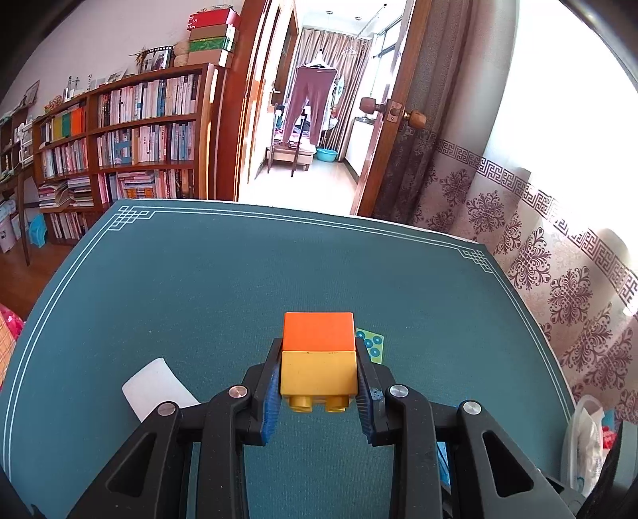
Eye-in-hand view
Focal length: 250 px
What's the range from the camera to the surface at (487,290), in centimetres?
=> 35.5 centimetres.
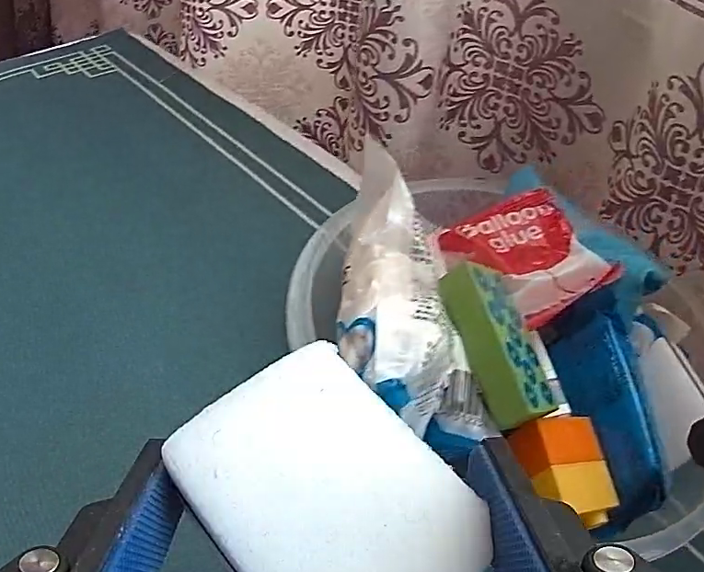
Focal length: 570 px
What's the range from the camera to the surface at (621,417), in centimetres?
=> 20.0 centimetres.
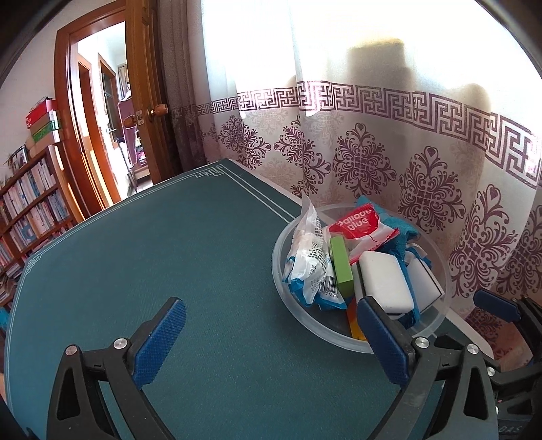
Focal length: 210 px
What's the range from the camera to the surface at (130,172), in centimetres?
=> 260.8 centimetres.
